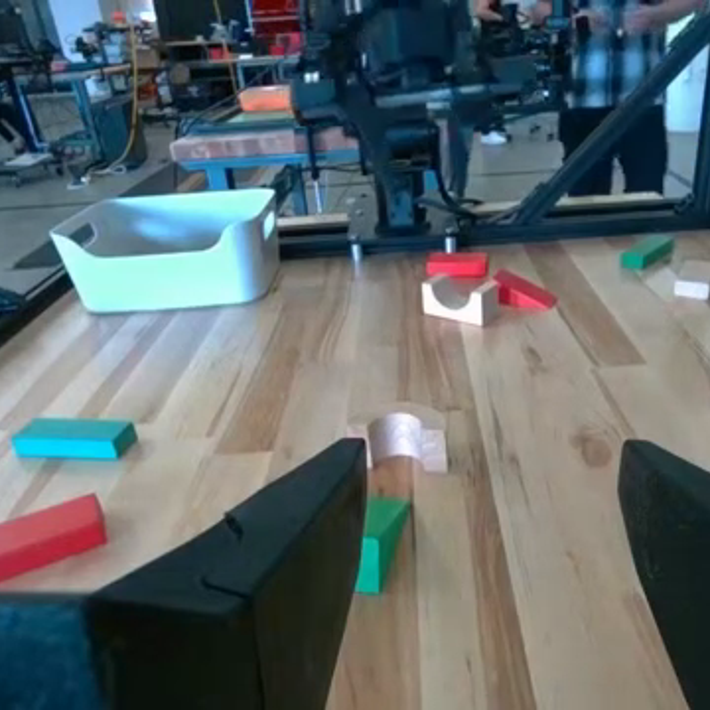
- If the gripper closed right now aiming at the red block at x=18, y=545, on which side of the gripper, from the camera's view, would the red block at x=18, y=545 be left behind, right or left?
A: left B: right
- A: left
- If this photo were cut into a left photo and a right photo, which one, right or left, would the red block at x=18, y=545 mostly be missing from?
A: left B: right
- B: right
